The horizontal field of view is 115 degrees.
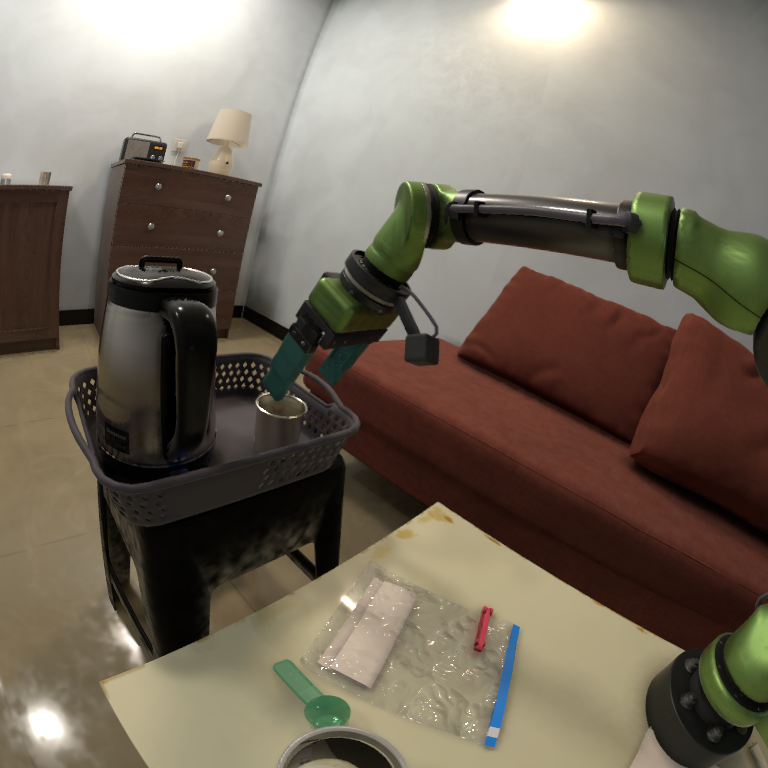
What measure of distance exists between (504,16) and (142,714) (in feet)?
8.135

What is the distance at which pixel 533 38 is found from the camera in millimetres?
1169

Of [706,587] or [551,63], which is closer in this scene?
[706,587]

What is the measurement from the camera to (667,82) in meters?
0.889

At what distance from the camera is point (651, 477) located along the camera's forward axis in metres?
0.843

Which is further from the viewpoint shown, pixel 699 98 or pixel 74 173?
pixel 74 173

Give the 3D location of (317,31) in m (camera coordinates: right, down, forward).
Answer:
(-0.480, -2.542, 1.887)

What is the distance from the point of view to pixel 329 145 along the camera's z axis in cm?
198.9

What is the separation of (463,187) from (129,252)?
1.618 metres

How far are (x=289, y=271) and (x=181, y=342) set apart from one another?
2211 mm

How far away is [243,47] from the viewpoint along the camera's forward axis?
64.33 inches

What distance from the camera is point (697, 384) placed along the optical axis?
755 millimetres

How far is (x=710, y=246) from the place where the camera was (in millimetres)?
147

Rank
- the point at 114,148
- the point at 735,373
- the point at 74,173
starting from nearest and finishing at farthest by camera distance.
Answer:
the point at 735,373, the point at 74,173, the point at 114,148

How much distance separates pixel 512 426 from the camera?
92.2 cm

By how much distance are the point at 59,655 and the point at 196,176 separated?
1.980 meters

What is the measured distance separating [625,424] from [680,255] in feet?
3.463

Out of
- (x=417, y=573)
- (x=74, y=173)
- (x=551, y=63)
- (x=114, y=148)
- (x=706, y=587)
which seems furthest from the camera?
(x=114, y=148)

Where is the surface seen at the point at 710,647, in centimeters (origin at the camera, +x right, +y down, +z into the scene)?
(36.7, 29.7, 24.0)

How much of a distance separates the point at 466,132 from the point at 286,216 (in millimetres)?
1300

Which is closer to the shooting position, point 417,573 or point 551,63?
point 417,573

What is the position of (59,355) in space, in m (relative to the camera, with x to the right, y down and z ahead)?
(-1.568, -0.138, 1.371)

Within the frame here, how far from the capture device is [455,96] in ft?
4.839
